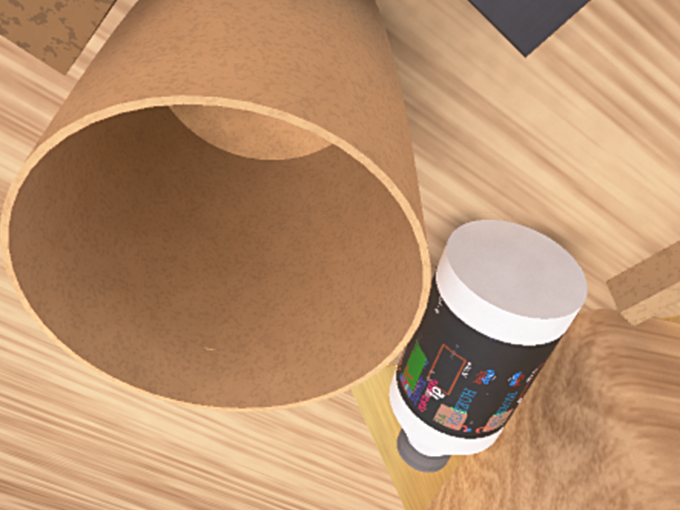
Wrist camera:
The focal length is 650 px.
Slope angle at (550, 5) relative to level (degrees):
0
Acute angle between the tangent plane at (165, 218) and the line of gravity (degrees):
2
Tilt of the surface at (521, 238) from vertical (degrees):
0
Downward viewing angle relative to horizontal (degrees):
49
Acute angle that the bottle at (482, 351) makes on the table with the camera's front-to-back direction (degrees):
11
